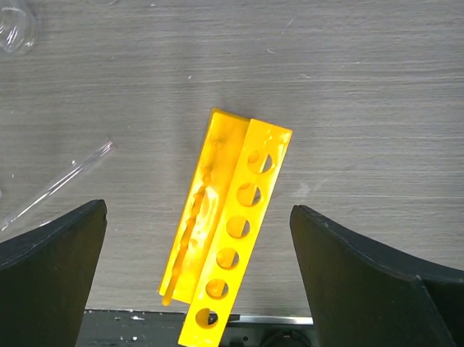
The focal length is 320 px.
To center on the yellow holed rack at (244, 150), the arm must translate right.
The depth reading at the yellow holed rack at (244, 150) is 29 centimetres.
